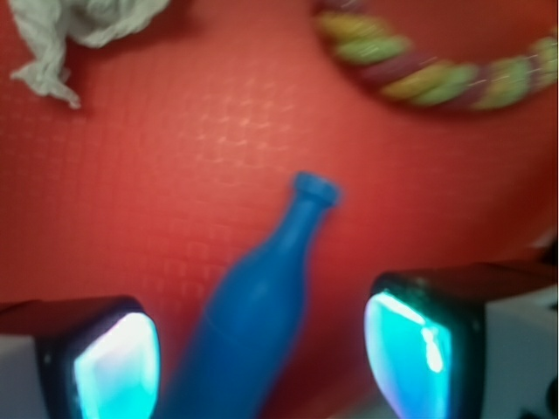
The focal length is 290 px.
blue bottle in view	Yep.
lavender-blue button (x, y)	Lavender-blue button not visible.
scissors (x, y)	No scissors in view.
